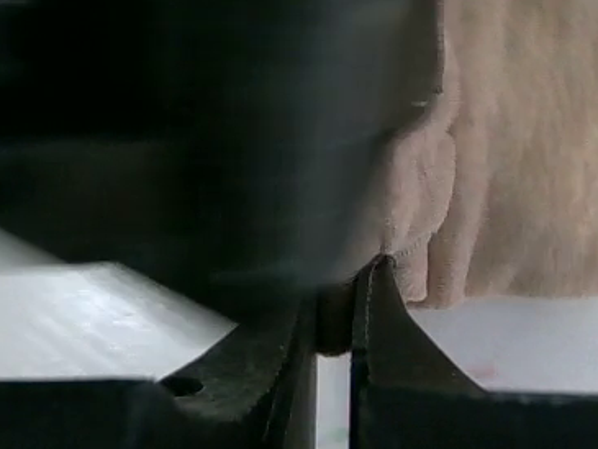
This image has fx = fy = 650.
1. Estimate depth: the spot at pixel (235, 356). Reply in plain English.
The camera is separated from the spot at pixel (235, 356) by 0.089 metres.
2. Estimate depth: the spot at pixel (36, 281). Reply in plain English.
The camera is separated from the spot at pixel (36, 281) by 0.169 metres.
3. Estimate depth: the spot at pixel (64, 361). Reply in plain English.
The camera is separated from the spot at pixel (64, 361) by 0.170 metres.
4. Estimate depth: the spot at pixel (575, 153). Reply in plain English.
The camera is separated from the spot at pixel (575, 153) by 0.142 metres.
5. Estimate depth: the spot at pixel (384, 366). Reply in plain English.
The camera is separated from the spot at pixel (384, 366) by 0.083 metres.
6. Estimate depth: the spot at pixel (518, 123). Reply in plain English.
The camera is separated from the spot at pixel (518, 123) by 0.143 metres.
